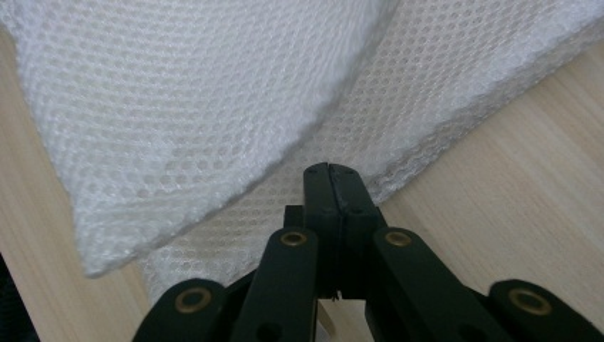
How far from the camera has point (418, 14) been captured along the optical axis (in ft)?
0.340

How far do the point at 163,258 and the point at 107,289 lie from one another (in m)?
0.046

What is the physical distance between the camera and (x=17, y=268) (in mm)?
133

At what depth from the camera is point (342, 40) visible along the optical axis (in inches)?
4.11

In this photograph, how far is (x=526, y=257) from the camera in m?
0.105

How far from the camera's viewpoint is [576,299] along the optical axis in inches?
3.97

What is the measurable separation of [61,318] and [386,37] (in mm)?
167

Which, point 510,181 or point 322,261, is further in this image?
point 510,181

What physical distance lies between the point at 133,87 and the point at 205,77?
2.7cm

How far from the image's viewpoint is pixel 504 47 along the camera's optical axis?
0.102 m

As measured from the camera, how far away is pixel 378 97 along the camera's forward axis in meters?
0.104

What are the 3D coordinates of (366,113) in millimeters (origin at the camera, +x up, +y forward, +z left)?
(19, 104, -22)

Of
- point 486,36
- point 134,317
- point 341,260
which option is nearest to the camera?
point 341,260

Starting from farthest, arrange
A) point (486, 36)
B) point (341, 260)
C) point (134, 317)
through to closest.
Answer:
point (134, 317), point (486, 36), point (341, 260)

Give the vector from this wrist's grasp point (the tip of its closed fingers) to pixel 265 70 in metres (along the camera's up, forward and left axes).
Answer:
(0.043, 0.000, 0.022)

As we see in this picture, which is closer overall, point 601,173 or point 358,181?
point 358,181

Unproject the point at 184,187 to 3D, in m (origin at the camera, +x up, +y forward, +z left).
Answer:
(-0.005, 0.102, 0.038)

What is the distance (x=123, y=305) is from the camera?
0.406ft

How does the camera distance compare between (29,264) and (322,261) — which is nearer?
(322,261)

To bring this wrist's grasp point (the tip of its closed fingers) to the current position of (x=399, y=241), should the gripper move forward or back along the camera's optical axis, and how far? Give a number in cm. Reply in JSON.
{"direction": "back", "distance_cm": 4.5}

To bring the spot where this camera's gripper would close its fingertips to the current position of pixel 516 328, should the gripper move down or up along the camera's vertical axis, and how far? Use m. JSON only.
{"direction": "down", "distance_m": 0.019}

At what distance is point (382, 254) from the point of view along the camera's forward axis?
0.206ft

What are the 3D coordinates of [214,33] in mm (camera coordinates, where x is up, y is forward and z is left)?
(54, 121, 34)

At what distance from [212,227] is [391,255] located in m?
0.062

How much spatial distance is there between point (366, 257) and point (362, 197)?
1.5 cm

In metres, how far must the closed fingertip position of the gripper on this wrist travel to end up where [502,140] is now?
0.067

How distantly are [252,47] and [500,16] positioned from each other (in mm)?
85
